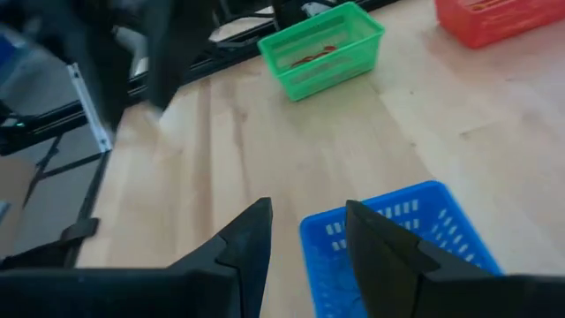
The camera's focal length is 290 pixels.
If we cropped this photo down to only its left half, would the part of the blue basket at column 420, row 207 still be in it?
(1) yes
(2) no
(2) no
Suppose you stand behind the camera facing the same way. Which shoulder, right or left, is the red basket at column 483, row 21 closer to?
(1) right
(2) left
(1) right
